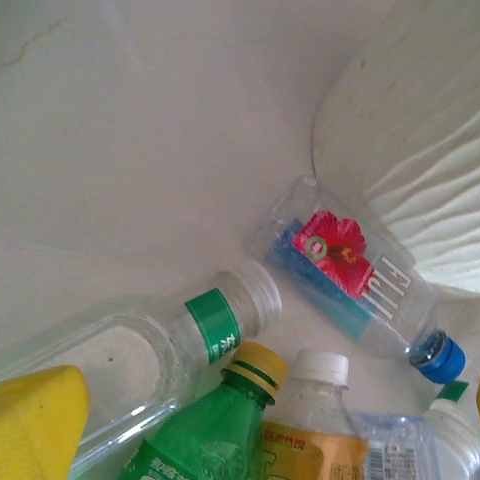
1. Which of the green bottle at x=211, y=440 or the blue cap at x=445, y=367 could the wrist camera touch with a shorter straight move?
the green bottle
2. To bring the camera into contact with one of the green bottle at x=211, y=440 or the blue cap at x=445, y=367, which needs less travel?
the green bottle
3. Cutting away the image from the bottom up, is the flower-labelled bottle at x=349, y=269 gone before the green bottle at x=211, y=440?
no
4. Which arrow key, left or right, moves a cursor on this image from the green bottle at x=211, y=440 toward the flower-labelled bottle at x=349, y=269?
right
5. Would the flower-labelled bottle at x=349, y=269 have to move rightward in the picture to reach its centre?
no
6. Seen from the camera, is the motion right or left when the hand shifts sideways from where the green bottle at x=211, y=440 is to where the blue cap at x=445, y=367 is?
right
